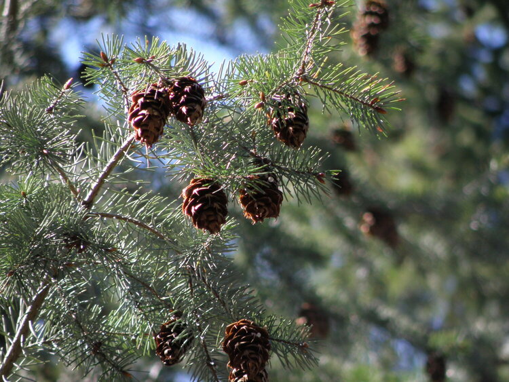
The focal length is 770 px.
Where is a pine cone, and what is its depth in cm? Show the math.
Pixel: (149, 113)
Edge pixels: (144, 144), (153, 83)
Span in the image = √((153 - 144)² + (144 - 83)²) = 62 px
Real span ≈ 6.1 cm
Depth = focal length · real span / span in the image = 770 · 6.1 / 62 = 75.8 cm
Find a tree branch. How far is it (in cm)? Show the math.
Pixel: (134, 222)
Edge pixels: (89, 212), (174, 241)
Span in the image = √((174 - 89)² + (241 - 212)²) = 90 px
Real span ≈ 9.7 cm
Depth = focal length · real span / span in the image = 770 · 9.7 / 90 = 83.0 cm
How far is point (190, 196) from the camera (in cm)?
78.6
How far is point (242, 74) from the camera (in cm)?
82.3
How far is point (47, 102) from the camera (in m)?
0.857
